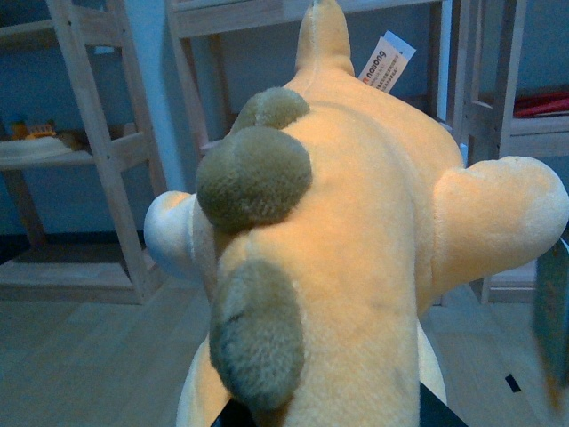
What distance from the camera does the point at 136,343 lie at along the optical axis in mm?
954

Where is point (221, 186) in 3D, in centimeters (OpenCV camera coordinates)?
(-1.2, -0.6, 6.9)

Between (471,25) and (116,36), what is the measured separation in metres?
0.94

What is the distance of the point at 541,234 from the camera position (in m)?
0.12

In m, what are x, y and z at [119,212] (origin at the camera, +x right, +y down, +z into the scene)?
(-0.478, -0.016, 1.020)

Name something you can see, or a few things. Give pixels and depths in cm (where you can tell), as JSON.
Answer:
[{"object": "plush toy", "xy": [356, 266], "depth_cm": 7.2}, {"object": "white tag", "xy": [387, 63]}]

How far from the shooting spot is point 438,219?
12.2 cm

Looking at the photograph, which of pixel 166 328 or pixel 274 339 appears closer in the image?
pixel 274 339

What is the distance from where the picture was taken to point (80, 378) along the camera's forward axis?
872 mm

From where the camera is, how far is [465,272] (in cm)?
12.6

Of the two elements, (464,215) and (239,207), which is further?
(464,215)

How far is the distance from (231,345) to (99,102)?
1050 millimetres

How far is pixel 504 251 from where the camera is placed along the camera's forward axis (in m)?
0.12

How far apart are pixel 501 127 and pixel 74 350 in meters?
1.21

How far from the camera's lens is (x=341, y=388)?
6.4 cm

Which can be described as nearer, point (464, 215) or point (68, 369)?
point (464, 215)

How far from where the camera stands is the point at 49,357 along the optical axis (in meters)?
0.95

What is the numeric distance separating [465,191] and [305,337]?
0.09 metres
